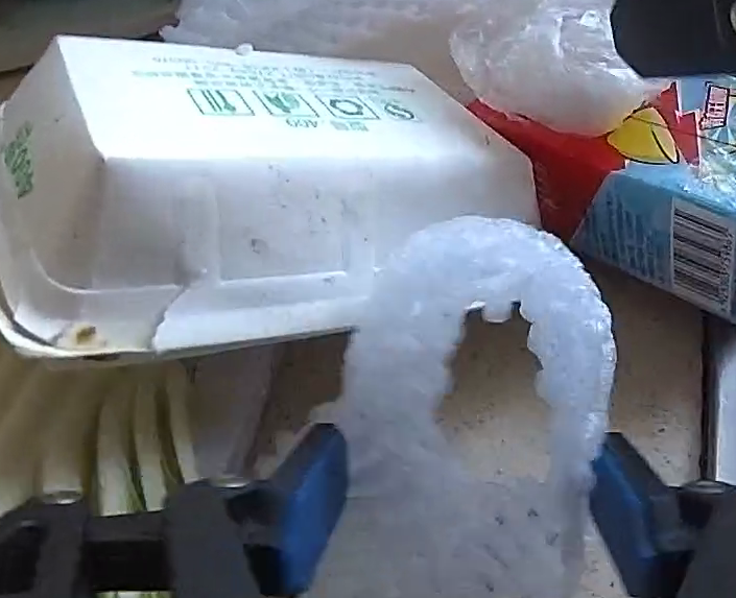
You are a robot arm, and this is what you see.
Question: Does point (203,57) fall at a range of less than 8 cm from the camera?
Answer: no

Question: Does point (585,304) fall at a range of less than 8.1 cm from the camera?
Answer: no

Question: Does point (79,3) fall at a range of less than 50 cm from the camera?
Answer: yes

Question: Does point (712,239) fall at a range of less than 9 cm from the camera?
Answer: no

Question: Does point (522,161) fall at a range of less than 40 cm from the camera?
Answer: yes

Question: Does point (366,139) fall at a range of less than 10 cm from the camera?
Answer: no

